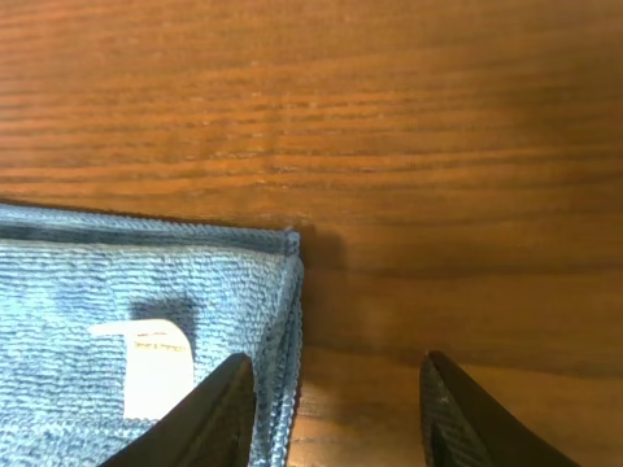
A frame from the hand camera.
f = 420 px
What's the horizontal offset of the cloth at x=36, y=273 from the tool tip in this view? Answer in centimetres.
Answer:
Left by 9.3cm.
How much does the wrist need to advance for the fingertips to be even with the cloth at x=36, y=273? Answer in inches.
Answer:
1.7in.
